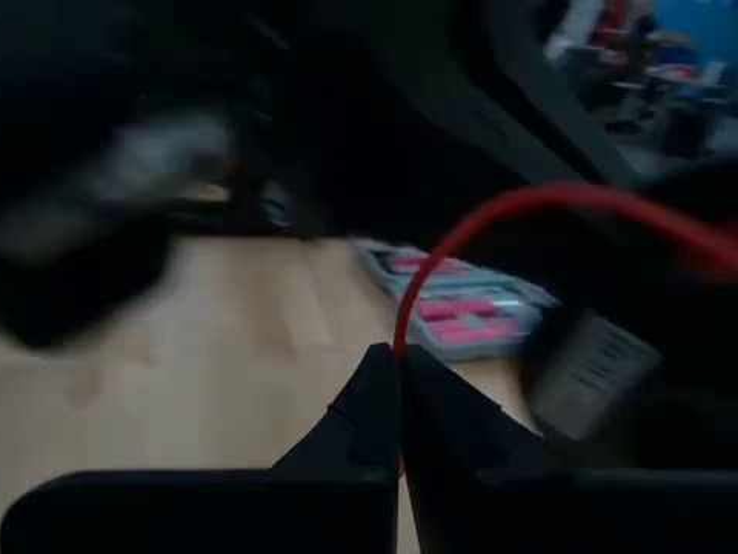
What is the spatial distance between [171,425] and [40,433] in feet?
0.30

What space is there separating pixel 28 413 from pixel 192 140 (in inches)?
14.95

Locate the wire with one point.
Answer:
[471,231]

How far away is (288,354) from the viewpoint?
1.585 ft

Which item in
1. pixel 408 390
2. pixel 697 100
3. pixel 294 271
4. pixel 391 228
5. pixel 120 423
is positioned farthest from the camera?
pixel 697 100

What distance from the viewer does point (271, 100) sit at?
10.0 centimetres

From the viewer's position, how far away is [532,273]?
0.11 meters

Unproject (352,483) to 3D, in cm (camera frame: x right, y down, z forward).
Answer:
(-0.1, 1.4, 3.5)

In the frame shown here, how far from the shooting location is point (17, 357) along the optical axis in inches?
16.19

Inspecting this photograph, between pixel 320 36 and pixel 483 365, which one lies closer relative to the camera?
pixel 320 36

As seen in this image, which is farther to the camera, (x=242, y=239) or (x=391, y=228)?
(x=242, y=239)

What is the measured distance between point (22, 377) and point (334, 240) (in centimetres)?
41.2

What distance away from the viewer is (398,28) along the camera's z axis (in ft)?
0.29

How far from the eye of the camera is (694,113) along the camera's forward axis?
15.328ft

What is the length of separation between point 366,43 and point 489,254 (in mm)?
49

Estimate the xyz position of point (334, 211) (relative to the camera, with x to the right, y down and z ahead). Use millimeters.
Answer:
(-8, -14, 108)

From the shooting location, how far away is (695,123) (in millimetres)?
4687

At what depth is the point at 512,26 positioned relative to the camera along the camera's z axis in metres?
0.10
